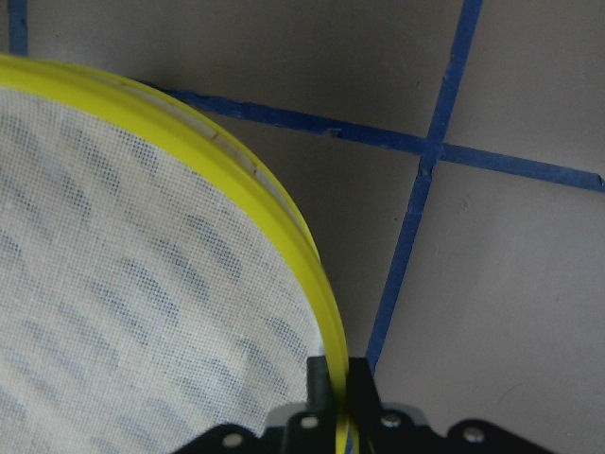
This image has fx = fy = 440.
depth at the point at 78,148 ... 13.8 centimetres
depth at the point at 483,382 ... 30.3 centimetres
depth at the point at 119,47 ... 23.8 centimetres
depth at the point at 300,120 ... 24.8 centimetres
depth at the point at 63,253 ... 15.2 centimetres
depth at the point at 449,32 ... 23.5 centimetres
